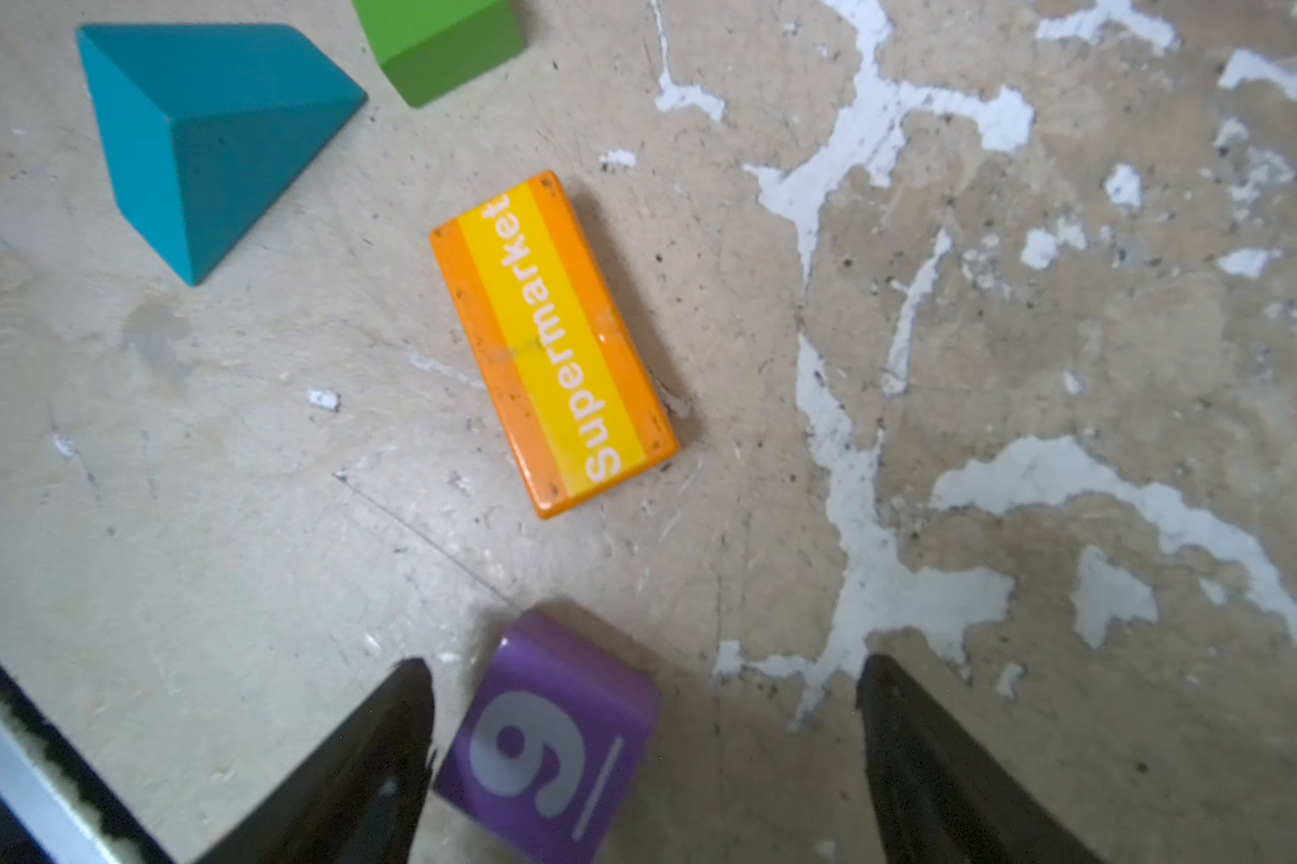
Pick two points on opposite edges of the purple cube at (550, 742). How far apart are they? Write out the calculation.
Physical size ≈ 2.9 cm
Endpoints: (471, 703), (629, 782)
Size in the image = √((629 - 471)² + (782 - 703)²) = 177 px
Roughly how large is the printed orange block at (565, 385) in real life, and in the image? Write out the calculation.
Physical size ≈ 5.7 cm
Endpoints: (483, 204), (611, 486)
Size in the image = √((611 - 483)² + (486 - 204)²) = 310 px
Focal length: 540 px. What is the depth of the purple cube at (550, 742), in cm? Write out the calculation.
Distance from the camera = focal length · physical size / size in the image = 540 · 2.9 / 177 = 8.8 cm
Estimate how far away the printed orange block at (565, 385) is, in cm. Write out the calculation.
Distance from the camera = focal length · physical size / size in the image = 540 · 5.7 / 310 = 9.9 cm
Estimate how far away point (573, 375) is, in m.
0.100
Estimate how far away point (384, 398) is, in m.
0.118
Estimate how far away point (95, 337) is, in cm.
12.4
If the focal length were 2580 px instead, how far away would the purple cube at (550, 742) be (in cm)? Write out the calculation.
Distance from the camera = focal length · physical size / size in the image = 2580 · 2.9 / 177 = 42.3 cm
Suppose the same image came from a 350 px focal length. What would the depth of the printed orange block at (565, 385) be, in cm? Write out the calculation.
Distance from the camera = focal length · physical size / size in the image = 350 · 5.7 / 310 = 6.4 cm
